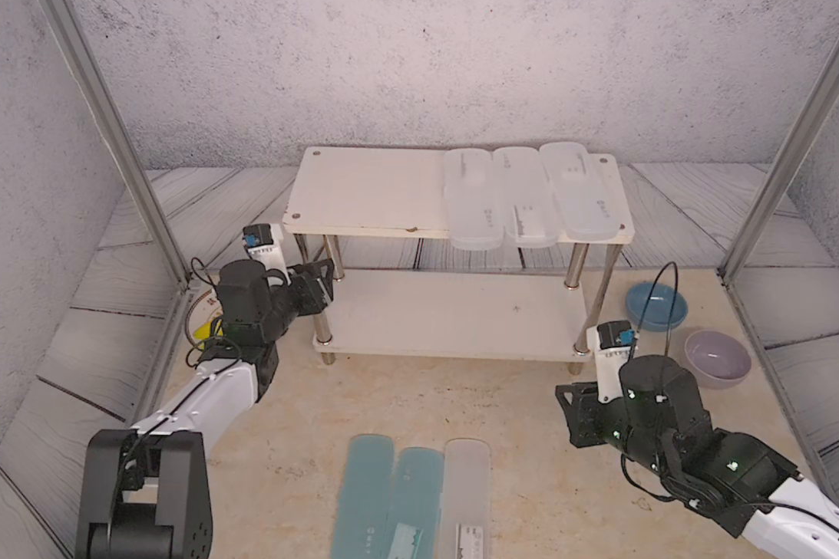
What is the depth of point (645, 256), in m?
1.255
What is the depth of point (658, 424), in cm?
56.3
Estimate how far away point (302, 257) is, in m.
0.878
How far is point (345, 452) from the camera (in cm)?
96.9
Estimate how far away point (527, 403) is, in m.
1.026
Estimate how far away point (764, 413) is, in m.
1.019
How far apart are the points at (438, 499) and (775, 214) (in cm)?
84.4
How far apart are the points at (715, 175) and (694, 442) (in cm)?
72.5
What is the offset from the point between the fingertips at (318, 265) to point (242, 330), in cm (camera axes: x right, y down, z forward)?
-5.8, 9.6, -19.4
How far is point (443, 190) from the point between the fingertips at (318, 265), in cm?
23.0
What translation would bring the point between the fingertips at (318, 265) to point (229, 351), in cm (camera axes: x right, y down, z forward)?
-6.9, 12.2, -21.2
